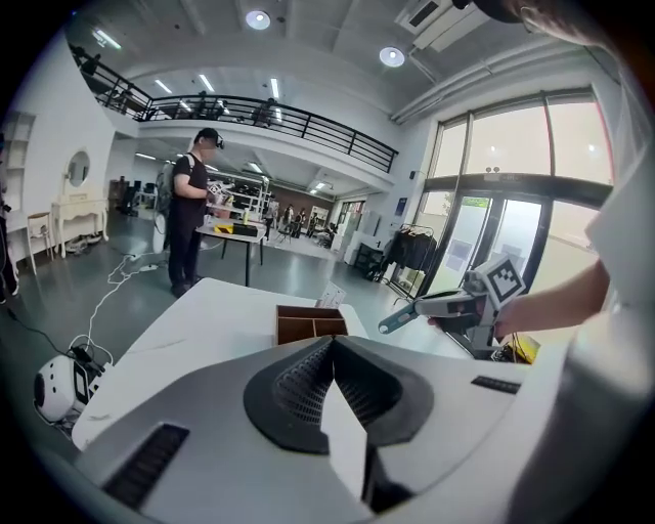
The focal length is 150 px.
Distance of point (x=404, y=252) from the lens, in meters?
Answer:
Approximately 2.85 m.
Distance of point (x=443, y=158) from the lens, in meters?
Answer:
Approximately 2.75 m.
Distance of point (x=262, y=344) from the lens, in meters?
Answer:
Approximately 0.39 m.
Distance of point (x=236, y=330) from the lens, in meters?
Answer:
Approximately 0.40 m.
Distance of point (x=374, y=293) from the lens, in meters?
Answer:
Approximately 2.97 m.
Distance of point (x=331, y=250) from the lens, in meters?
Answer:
Approximately 5.06 m.
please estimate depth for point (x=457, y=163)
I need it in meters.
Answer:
Approximately 2.36 m.
